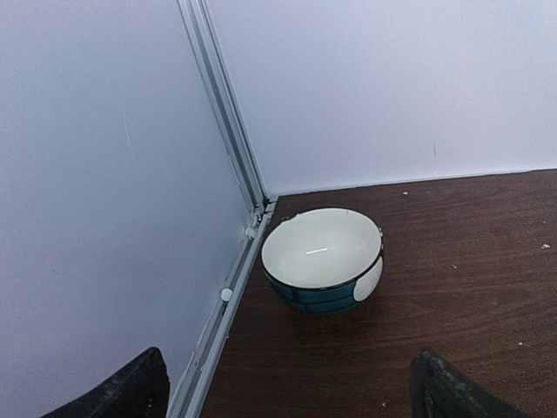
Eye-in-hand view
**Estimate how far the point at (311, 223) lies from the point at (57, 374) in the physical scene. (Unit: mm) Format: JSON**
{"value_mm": 274}

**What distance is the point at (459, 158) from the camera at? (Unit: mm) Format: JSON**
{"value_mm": 420}

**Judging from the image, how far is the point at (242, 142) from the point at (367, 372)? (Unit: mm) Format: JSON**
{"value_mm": 389}

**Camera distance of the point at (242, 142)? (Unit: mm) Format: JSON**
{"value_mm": 473}

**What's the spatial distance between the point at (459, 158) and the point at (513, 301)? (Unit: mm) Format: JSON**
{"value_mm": 281}

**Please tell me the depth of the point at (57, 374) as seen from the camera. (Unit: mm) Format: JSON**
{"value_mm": 148}

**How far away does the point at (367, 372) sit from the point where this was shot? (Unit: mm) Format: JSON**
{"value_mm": 211}

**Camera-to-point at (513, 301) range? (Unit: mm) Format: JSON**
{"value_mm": 214}

